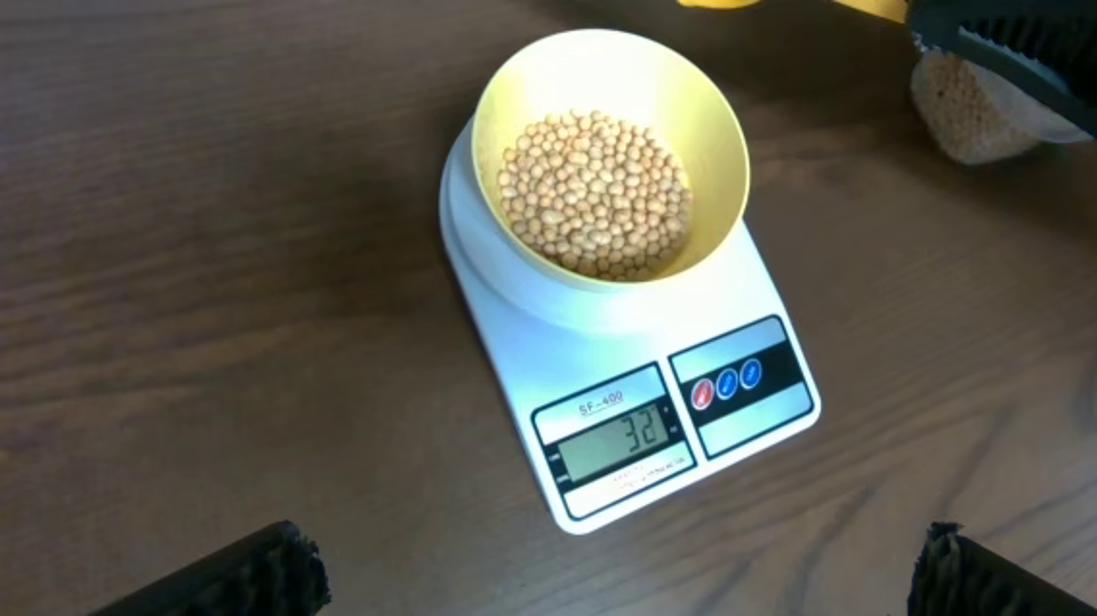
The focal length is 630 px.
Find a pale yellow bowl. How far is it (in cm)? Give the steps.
Location: (593, 68)
Edges: (495, 214), (724, 99)
Size in pixels = √((724 - 495)² + (214 - 99)²) = 256 px
Real size ≈ 11.5 cm
Depth = focal length · real size / size in pixels = 630 · 11.5 / 256 = 28.3 cm
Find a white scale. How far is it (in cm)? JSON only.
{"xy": [653, 377], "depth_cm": 30.6}
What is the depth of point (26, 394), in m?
0.26
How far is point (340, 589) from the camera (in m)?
0.27
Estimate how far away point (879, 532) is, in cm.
33.7
